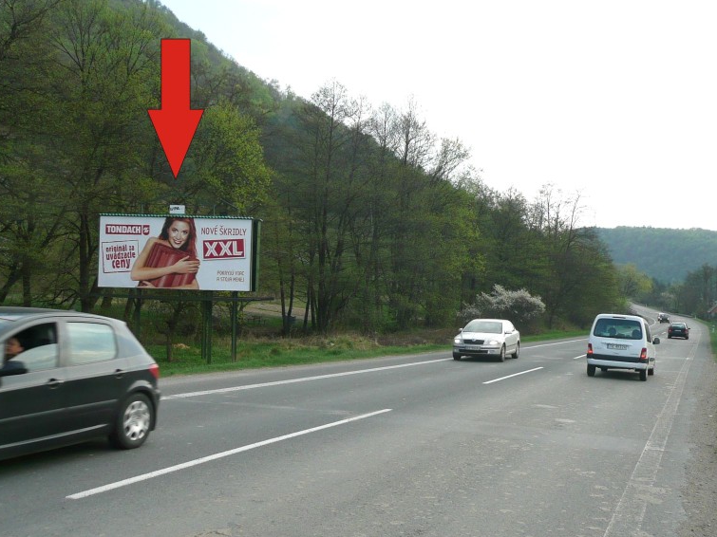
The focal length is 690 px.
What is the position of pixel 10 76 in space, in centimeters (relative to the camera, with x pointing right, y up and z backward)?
(-1082, 599, -2226)

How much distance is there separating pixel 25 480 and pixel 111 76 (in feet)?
77.0

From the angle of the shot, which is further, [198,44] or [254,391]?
[198,44]

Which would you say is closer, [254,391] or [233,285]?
[254,391]

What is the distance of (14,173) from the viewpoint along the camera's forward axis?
22.0 meters

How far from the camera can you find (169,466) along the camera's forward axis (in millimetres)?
7336

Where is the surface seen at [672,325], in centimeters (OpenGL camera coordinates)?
(2896, -529, -6172)

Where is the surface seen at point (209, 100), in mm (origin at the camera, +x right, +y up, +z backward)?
(-7599, 8619, -35892)

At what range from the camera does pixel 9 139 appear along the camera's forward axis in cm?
2253

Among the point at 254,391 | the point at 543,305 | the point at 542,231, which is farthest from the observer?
the point at 542,231

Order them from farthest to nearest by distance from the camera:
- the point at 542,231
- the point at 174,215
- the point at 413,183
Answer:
1. the point at 542,231
2. the point at 413,183
3. the point at 174,215

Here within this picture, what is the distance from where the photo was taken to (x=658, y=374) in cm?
2274

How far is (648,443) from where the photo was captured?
9952 mm

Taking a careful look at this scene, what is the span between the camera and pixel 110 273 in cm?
2190

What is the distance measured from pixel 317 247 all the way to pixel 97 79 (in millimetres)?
19087

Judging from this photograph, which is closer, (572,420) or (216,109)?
(572,420)

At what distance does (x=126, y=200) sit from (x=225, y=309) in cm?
1442

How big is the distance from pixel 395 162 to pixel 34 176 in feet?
87.5

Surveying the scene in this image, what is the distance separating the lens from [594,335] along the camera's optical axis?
2013cm

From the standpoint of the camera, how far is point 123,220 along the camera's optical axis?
2189 cm

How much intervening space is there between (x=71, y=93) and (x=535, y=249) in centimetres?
5074

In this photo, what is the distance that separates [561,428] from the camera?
10836mm

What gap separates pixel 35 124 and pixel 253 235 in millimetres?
7996
